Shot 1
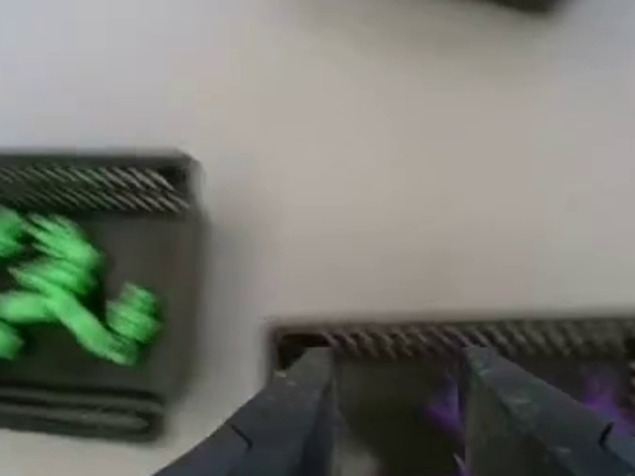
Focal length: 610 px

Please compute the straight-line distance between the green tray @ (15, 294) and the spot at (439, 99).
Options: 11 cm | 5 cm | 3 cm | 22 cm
22 cm
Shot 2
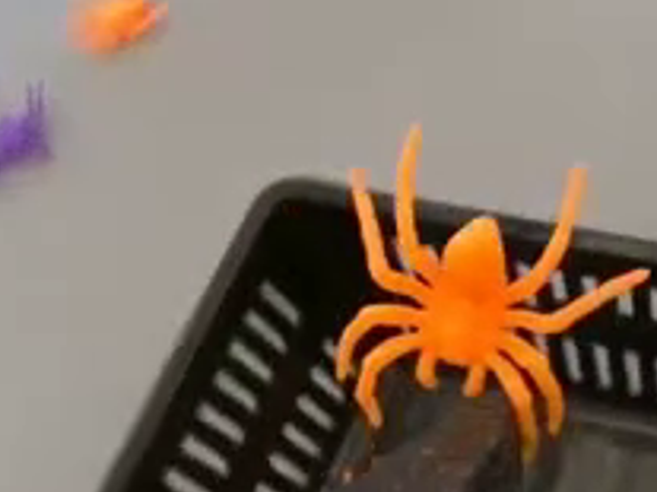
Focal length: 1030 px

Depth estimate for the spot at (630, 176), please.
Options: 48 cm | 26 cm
26 cm
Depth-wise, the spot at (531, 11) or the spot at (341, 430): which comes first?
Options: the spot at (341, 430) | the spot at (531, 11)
the spot at (341, 430)
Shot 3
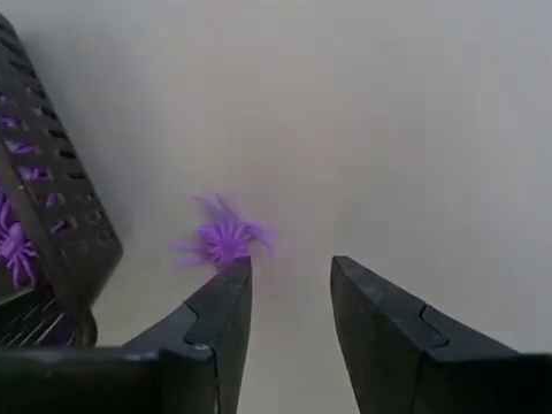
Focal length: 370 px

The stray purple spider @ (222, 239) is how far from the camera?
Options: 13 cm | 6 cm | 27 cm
13 cm
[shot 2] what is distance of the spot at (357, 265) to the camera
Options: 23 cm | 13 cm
23 cm
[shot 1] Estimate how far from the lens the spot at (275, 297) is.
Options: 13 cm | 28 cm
28 cm
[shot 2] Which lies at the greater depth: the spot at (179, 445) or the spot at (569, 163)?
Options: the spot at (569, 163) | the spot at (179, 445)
the spot at (569, 163)
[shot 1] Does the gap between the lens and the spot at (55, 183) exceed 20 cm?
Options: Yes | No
Yes
